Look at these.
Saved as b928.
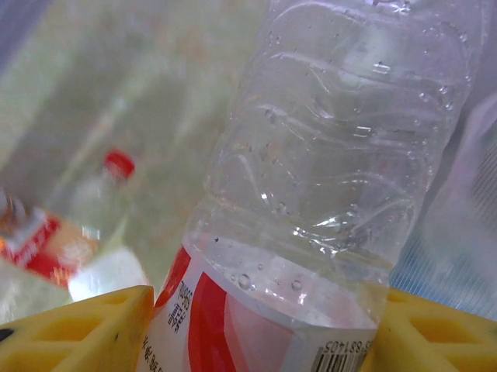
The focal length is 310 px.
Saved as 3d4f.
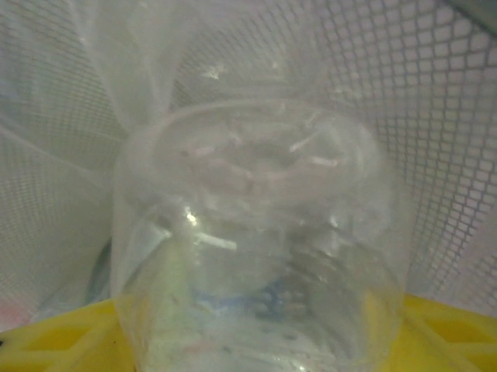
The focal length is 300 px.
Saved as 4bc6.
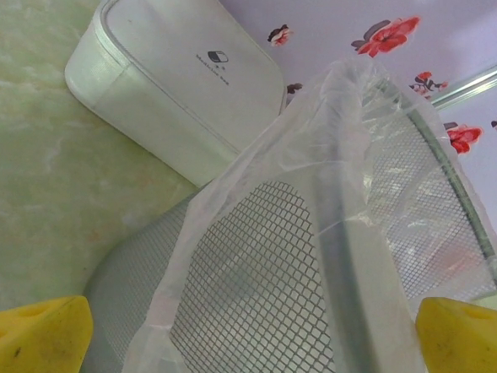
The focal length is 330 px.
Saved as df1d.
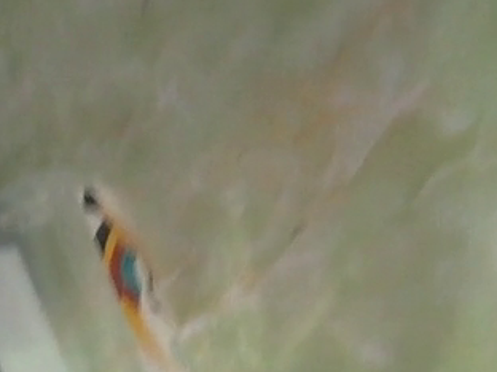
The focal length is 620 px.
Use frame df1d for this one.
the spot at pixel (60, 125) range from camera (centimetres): 29.4
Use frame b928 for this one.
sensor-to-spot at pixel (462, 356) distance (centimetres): 5.7
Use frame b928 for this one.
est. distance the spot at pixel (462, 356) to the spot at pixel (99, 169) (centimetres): 33.9
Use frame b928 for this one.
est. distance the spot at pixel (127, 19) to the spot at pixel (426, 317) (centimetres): 46.7
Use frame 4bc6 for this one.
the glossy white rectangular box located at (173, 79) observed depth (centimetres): 35.3
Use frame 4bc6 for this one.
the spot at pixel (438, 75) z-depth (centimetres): 72.9
